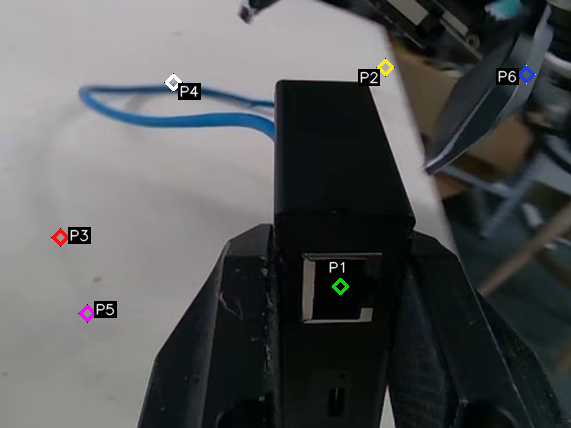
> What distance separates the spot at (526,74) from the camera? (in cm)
14.6 cm.
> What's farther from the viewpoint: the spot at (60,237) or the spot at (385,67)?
The spot at (385,67).
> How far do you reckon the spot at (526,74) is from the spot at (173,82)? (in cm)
28.2 cm.
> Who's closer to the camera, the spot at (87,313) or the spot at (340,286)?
The spot at (340,286).
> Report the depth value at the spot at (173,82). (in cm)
37.9 cm.
